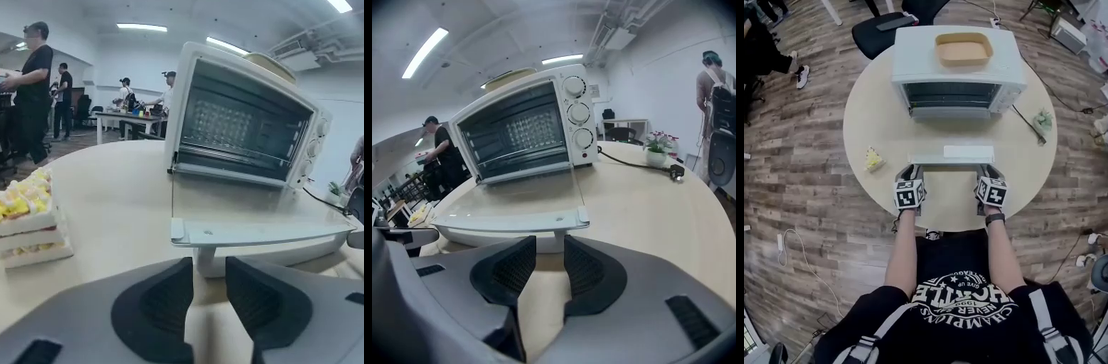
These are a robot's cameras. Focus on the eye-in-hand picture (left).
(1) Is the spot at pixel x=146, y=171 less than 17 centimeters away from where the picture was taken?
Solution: no
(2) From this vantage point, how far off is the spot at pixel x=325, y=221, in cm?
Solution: 22.7 centimeters
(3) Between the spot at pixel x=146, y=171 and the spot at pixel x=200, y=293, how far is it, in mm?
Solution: 278 millimeters
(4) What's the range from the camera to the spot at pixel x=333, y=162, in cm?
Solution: 146.3 centimeters
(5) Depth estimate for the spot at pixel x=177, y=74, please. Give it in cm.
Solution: 21.7 centimeters
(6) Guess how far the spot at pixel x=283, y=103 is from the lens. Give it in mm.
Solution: 279 millimeters
